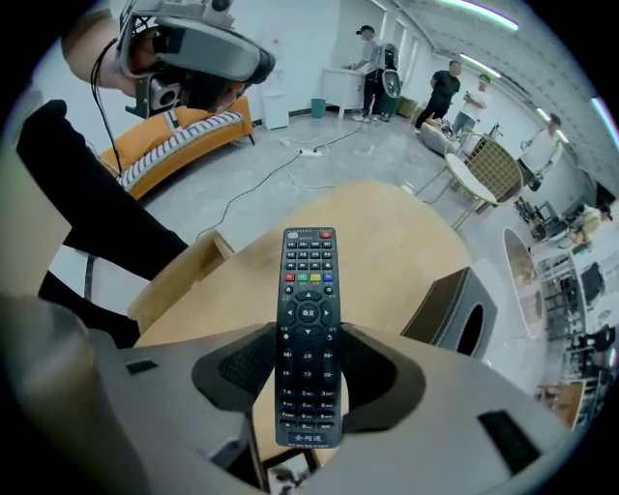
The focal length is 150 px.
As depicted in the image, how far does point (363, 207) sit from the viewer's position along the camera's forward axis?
340 mm

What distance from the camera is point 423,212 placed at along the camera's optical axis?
34.9 centimetres

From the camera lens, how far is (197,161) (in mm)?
1178

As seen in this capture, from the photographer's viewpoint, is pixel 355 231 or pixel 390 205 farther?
pixel 390 205

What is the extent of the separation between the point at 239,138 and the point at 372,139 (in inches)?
65.85

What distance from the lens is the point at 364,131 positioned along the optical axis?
1.626 metres

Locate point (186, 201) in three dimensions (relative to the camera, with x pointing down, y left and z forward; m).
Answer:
(-0.381, 0.985, 0.921)

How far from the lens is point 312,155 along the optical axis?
1.192m

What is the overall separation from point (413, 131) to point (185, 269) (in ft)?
12.833

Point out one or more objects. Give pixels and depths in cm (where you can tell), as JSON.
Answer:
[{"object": "black tissue box", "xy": [455, 310]}, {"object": "round wooden table", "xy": [387, 243], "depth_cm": 29.7}, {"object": "black remote control", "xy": [308, 320], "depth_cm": 9.1}]

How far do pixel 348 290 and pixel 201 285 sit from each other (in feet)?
0.927

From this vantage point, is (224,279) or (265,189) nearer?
(224,279)

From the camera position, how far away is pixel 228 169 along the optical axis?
109.3 cm

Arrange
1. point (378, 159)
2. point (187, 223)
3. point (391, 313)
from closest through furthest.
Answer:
point (391, 313) < point (187, 223) < point (378, 159)

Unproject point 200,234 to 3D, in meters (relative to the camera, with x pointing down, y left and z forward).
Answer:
(-0.094, 0.695, 0.798)

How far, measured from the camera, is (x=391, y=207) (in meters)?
0.347

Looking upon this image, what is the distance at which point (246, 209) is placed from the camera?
89.6 cm

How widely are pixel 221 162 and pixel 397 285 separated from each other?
1.632 m
